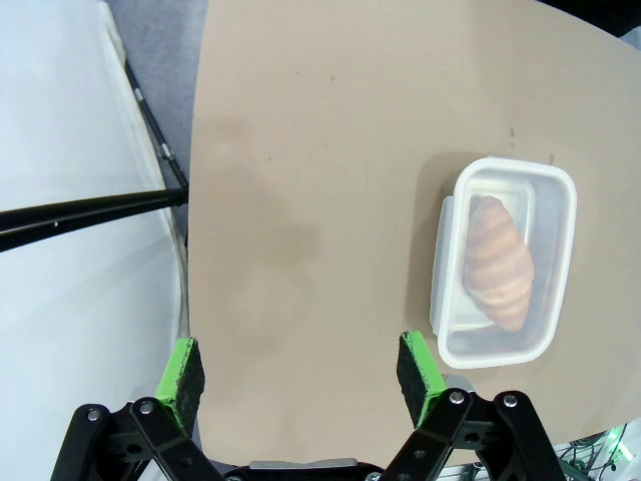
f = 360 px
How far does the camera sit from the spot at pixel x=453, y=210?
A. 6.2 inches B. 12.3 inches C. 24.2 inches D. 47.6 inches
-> B.
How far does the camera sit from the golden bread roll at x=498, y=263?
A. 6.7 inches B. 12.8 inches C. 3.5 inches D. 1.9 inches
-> B.
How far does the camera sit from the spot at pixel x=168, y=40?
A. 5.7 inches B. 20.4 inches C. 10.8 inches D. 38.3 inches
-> D.
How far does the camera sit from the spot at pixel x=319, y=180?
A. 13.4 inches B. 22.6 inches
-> A.
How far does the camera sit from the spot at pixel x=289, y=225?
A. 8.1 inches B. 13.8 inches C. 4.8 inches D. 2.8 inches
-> B.
